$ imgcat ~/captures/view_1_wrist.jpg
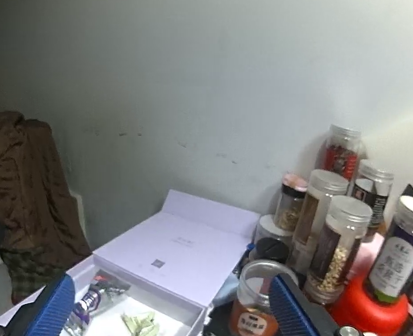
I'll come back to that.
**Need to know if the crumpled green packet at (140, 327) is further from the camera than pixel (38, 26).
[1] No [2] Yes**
1

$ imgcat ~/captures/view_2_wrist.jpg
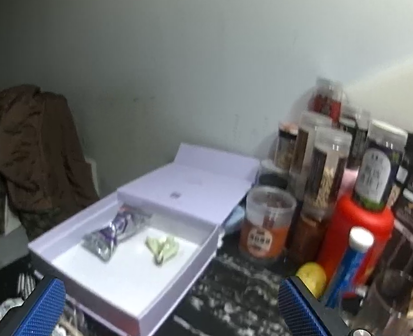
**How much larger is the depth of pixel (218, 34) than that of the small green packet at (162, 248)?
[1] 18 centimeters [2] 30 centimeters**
1

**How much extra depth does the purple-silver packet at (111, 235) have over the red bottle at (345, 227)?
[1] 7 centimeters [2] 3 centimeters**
1

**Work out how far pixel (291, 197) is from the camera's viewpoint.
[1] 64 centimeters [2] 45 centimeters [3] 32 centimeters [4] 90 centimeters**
2

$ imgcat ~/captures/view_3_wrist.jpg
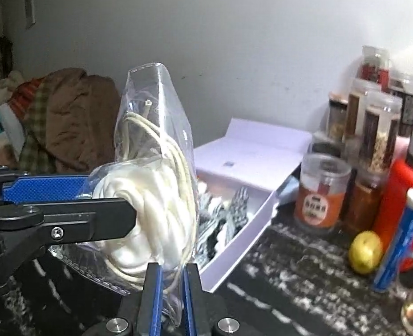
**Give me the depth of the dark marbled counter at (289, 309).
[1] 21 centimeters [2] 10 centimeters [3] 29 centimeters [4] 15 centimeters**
3

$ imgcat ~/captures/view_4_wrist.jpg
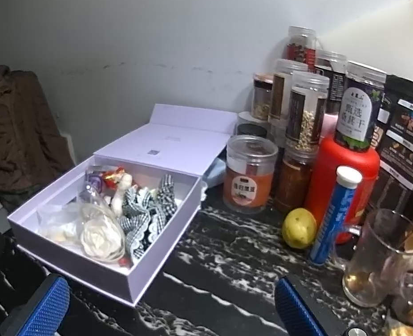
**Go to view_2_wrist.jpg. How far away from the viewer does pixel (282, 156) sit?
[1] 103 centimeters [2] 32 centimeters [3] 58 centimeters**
3

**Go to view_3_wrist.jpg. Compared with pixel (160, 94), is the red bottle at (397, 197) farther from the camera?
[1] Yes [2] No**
1

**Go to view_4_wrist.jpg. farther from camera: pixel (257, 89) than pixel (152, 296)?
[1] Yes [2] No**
1

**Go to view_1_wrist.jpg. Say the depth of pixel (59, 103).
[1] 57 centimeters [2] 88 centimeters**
2

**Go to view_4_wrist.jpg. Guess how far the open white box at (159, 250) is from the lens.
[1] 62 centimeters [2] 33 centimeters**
2

